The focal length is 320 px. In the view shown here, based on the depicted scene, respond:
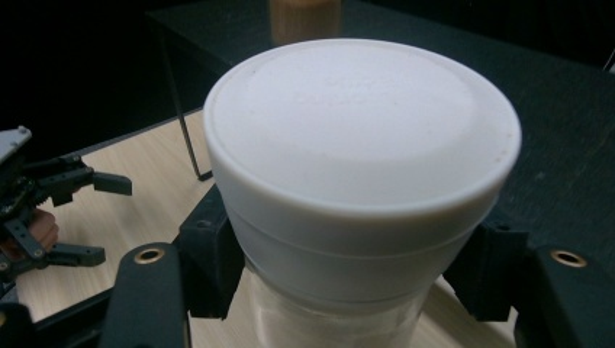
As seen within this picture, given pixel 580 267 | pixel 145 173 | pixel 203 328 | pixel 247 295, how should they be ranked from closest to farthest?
pixel 580 267
pixel 203 328
pixel 247 295
pixel 145 173

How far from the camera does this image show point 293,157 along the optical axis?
0.178ft

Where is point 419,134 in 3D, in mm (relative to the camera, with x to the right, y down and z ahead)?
(21, -7, 58)

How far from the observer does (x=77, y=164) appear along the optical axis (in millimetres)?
339

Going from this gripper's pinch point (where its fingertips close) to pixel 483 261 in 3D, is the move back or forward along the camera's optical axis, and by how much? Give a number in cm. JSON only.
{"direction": "back", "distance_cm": 4.0}

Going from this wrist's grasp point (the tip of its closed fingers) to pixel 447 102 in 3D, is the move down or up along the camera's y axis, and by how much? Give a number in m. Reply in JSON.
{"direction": "up", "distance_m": 0.021}

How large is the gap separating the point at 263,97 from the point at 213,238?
1.27 inches

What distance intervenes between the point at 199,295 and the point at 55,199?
1.146 ft

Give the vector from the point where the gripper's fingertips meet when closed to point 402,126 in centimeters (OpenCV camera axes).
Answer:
(0.9, -1.5, -5.3)

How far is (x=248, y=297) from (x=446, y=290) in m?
0.215

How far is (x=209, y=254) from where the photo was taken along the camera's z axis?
2.76 inches

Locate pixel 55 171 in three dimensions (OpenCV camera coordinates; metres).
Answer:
(-0.262, -0.002, 0.327)

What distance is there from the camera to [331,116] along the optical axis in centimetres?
6.1

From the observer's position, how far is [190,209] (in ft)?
1.382

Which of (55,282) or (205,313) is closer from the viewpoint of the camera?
(205,313)

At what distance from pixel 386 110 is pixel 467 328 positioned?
33.7 centimetres

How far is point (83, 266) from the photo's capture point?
35.2 centimetres

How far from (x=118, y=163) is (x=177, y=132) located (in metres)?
0.107

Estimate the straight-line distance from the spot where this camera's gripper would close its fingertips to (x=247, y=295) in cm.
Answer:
26.8

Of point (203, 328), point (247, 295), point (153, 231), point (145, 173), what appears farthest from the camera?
point (145, 173)

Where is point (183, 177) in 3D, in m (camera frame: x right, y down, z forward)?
(-0.183, 0.006, 0.467)

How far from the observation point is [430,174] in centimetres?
5.2

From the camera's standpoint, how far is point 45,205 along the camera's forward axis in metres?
0.422

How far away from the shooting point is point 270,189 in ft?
0.165

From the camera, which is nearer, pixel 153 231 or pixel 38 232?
pixel 38 232

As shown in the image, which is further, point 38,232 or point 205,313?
point 38,232

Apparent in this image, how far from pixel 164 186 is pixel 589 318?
473 mm
